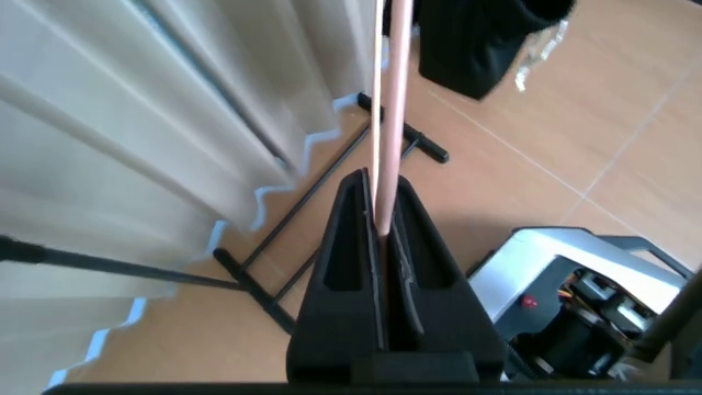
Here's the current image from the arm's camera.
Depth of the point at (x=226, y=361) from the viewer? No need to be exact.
1226 millimeters.
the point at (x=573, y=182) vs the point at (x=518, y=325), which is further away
The point at (x=573, y=182).
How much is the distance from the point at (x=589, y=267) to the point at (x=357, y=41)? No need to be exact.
883 millimeters.
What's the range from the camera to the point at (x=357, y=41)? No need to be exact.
1104 millimeters.
